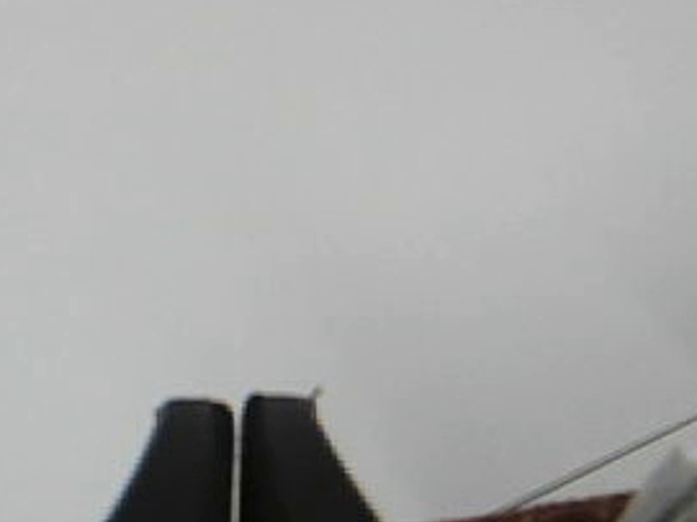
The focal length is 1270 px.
Prompt: Give me the range from the camera to point (474, 32).
[A] 121.1 inches
[B] 34.1 inches
[C] 64.3 inches
Response: [B] 34.1 inches

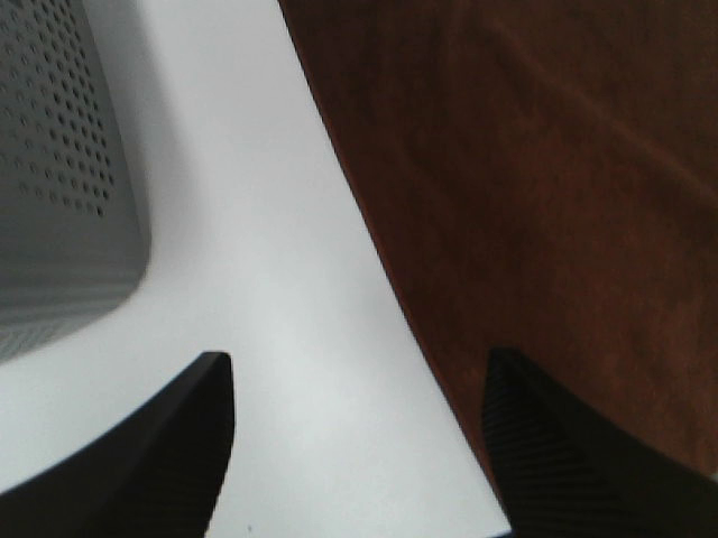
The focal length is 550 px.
Prompt: Give me the range from the camera to point (57, 510).
[A] 0.6 inches
[B] 2.5 inches
[C] 1.2 inches
[D] 0.3 inches
Response: [B] 2.5 inches

